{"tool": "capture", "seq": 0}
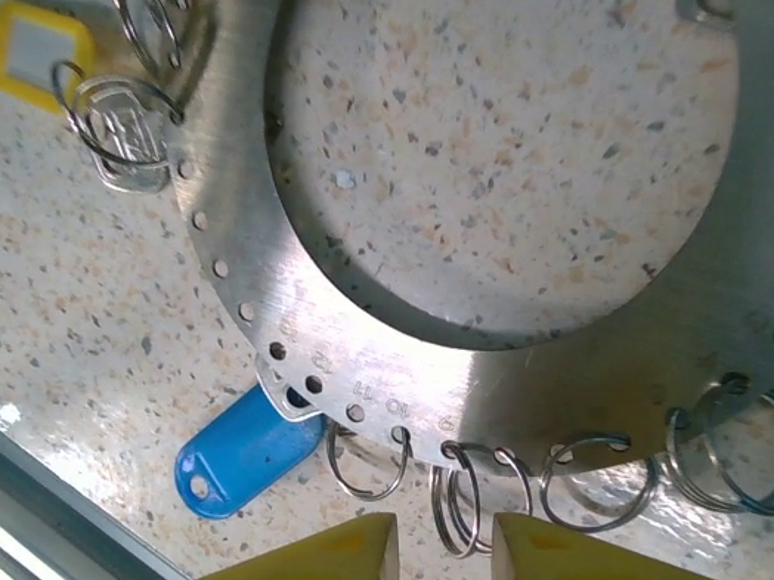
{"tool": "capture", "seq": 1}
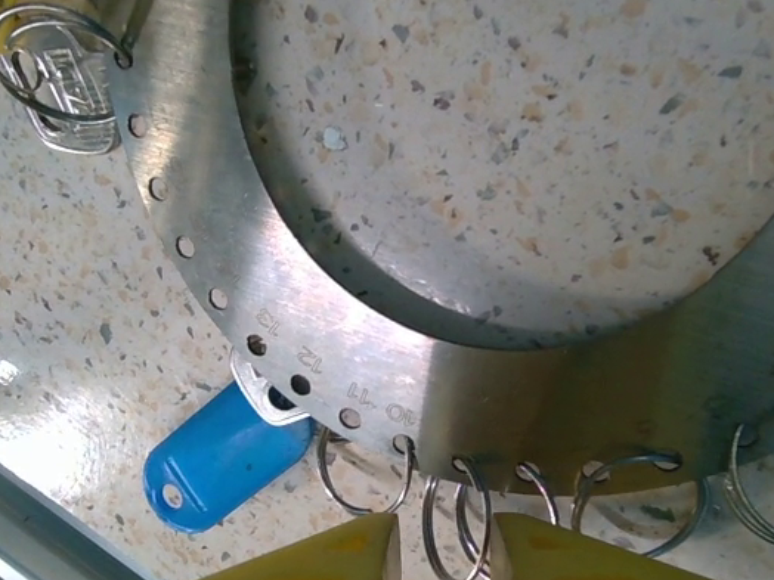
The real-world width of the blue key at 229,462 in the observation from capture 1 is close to 0.022 m.
